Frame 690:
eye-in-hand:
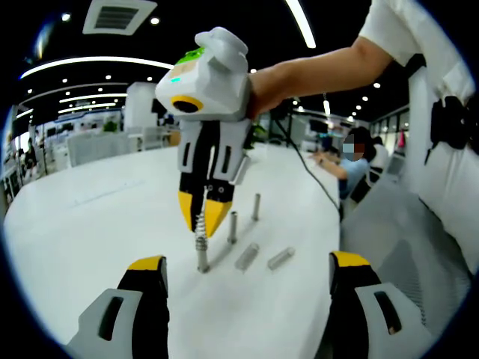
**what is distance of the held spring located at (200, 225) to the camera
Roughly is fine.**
0.17 m.

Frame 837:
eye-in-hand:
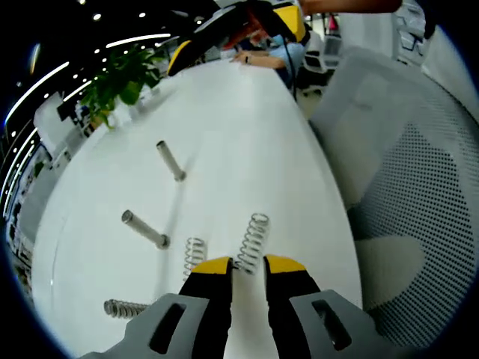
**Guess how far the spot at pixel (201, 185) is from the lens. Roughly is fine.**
0.18 m.

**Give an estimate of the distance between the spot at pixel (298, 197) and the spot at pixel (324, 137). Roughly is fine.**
0.12 m.

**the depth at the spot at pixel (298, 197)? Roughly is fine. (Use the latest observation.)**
0.15 m.

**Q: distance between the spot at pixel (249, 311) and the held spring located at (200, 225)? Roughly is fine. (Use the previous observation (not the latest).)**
0.12 m.

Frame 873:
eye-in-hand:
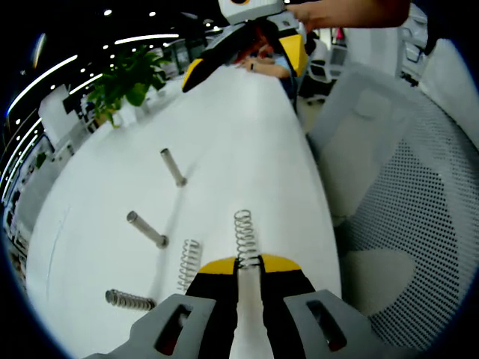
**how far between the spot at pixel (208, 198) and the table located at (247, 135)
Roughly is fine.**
0.14 m.

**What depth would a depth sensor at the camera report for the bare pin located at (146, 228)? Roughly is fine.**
0.13 m.

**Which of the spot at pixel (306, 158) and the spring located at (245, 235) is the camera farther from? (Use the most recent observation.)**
The spot at pixel (306, 158).

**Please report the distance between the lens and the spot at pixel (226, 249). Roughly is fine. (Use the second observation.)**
0.13 m.

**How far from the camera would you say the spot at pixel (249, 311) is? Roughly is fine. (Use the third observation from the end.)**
0.14 m.

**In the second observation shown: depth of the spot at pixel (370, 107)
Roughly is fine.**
0.13 m.

